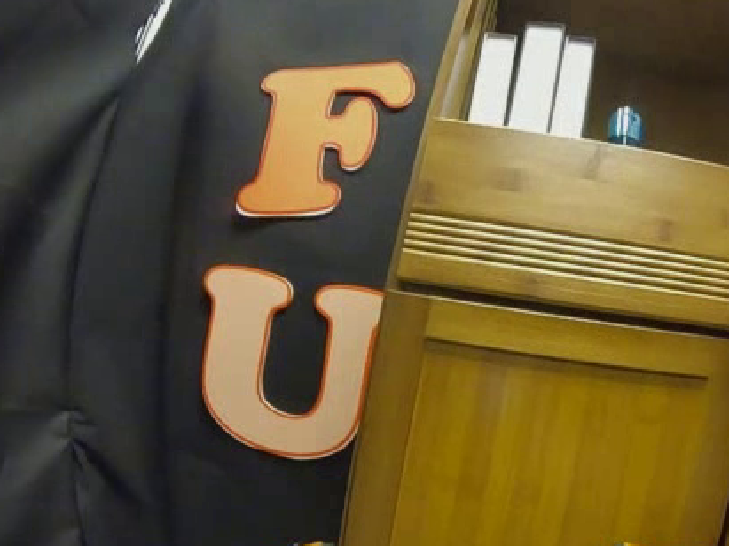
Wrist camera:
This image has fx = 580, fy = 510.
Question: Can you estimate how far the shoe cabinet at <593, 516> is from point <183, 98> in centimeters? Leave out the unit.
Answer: 89.8

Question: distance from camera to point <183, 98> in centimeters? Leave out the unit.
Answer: 89.4

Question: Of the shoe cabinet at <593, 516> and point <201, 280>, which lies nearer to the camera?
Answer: shoe cabinet at <593, 516>

